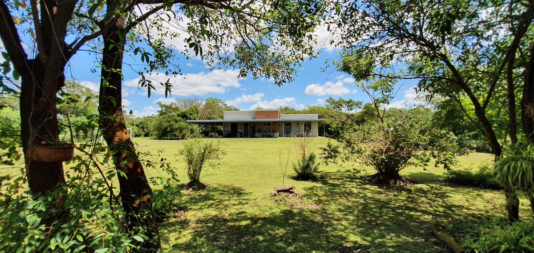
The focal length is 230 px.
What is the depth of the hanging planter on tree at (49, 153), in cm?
148.3
